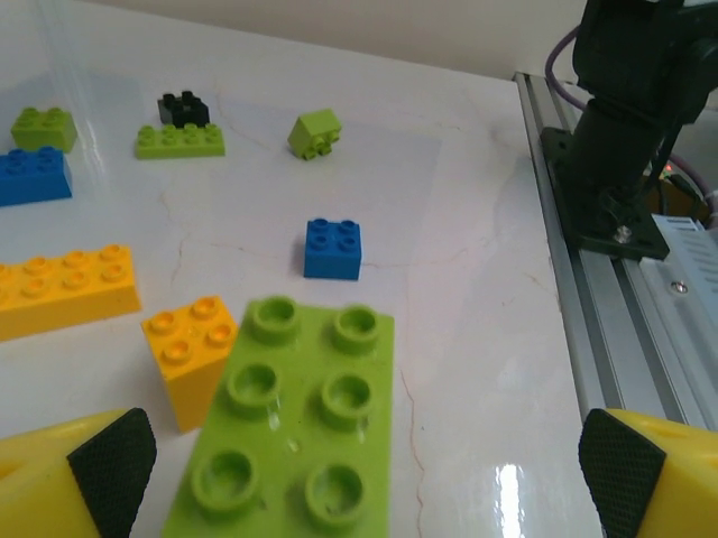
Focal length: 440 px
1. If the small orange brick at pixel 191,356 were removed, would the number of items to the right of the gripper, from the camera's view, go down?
No
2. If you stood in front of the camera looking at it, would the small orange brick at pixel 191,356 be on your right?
Yes
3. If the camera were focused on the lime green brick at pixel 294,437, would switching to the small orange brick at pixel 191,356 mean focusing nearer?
No
